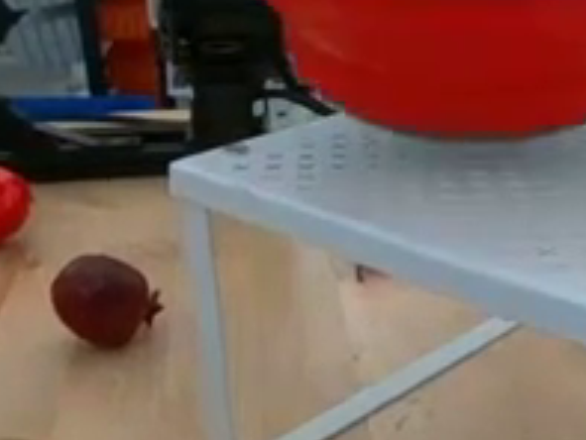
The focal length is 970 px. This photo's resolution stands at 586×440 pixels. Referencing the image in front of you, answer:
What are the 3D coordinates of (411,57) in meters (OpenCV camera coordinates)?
(0.033, -0.044, 0.268)

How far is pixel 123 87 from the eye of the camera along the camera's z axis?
113.48 inches

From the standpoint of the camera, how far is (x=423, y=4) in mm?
254

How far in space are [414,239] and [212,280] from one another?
0.352 feet

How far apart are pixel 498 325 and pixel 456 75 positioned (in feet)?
0.853

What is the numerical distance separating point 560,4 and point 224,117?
52.4cm

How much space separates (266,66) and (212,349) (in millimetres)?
425

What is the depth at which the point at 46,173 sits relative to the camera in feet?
2.498

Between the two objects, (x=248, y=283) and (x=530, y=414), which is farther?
(x=248, y=283)

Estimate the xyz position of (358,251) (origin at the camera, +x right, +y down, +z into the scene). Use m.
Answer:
(0.020, 0.009, 0.284)

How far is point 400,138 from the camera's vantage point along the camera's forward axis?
13.93 inches

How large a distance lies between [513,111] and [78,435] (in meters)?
0.259

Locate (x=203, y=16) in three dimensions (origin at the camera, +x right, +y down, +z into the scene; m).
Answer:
(-0.059, -0.141, 0.717)

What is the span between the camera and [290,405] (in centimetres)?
44.7

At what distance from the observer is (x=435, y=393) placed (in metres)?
0.446

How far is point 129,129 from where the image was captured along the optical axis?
809 millimetres

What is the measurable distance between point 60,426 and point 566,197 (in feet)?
0.855

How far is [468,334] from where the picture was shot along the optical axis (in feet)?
1.614

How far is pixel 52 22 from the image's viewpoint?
9.448 ft
